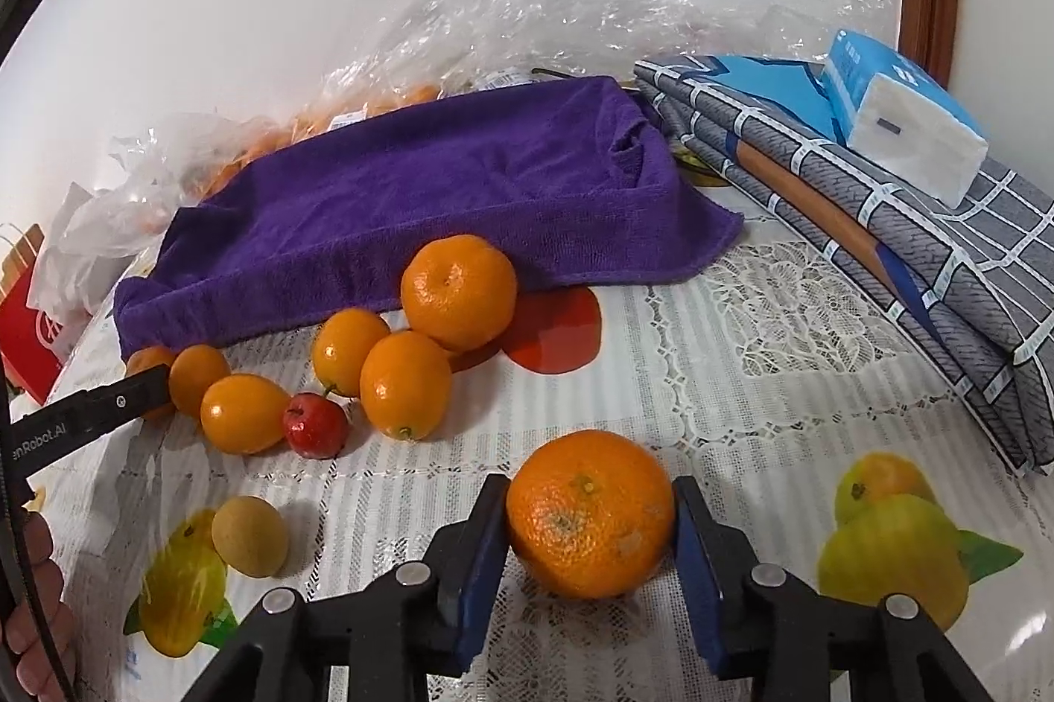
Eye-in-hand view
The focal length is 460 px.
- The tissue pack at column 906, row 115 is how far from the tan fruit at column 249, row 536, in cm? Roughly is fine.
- The distance is about 35 centimetres.
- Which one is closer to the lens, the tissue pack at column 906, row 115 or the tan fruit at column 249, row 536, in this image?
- The nearer one is the tan fruit.
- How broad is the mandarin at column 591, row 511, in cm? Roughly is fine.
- Around 4 centimetres across.
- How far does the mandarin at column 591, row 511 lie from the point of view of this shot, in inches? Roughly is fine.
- The mandarin at column 591, row 511 sits about 4 inches away.
